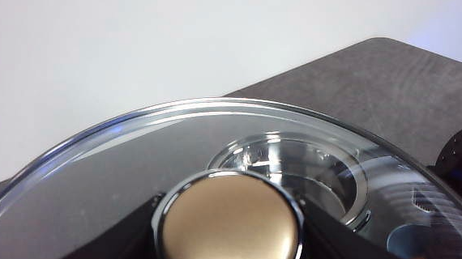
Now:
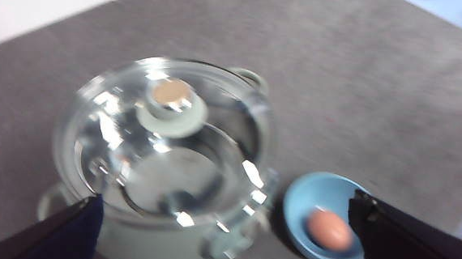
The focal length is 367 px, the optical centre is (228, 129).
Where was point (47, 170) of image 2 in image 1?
hidden
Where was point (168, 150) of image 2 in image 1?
hidden
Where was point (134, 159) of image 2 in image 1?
hidden
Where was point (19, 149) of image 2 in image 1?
hidden
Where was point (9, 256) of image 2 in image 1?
on the gripper
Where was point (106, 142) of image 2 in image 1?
hidden
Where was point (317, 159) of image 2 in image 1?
hidden
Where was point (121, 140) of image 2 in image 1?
hidden
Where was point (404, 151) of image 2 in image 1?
out of view
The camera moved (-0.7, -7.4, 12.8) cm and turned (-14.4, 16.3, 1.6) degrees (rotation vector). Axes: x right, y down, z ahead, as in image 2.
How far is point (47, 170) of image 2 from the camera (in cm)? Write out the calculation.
In image 1: hidden, so can't triangulate
Depth ≈ 52.4 cm
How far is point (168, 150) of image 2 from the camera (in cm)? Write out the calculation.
In image 1: hidden, so can't triangulate
Depth ≈ 51.7 cm
